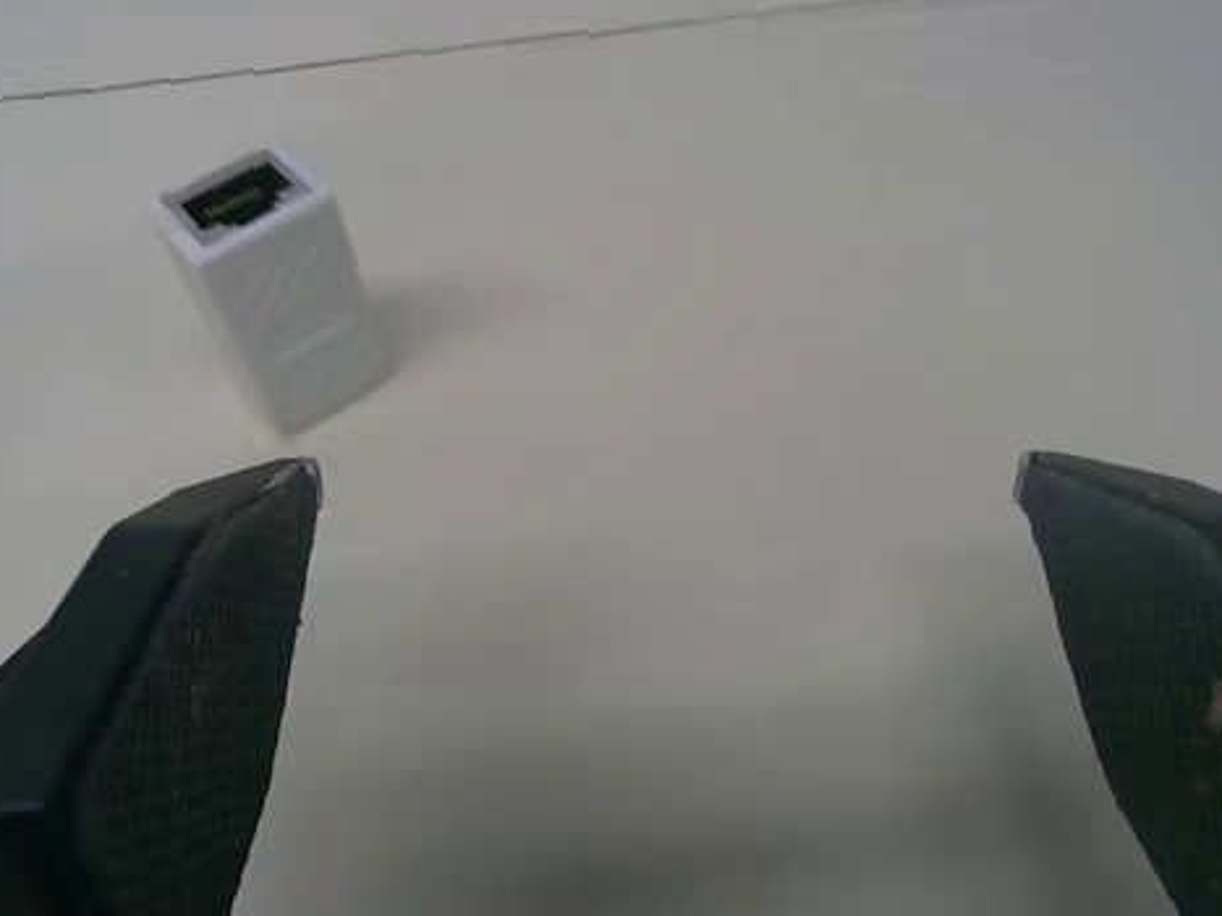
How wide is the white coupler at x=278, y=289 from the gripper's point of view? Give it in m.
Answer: about 0.022 m
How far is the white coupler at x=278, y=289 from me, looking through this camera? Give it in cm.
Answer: about 14.3 cm
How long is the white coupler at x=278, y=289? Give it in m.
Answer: about 0.039 m
